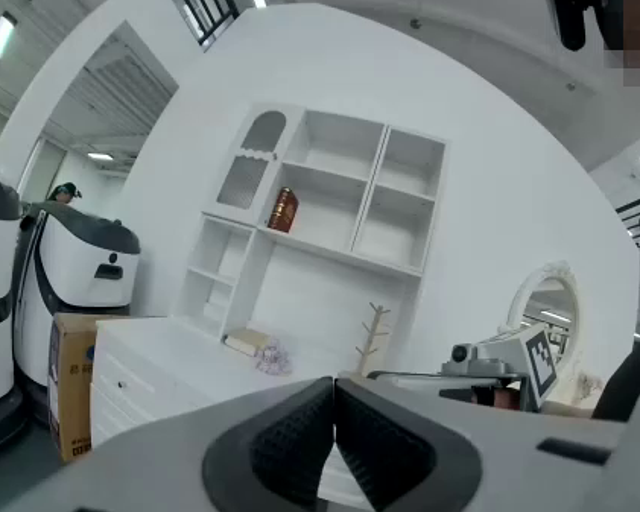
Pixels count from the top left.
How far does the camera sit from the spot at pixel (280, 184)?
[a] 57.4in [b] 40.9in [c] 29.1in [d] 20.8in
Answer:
b
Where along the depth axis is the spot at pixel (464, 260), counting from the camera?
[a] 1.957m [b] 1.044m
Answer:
b
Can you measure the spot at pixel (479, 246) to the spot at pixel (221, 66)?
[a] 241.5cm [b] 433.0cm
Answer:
a
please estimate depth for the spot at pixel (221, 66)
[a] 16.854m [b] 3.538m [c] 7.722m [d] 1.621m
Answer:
d
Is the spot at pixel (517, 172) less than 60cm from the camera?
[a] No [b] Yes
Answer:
a
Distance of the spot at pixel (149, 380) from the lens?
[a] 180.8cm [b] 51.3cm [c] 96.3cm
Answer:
b
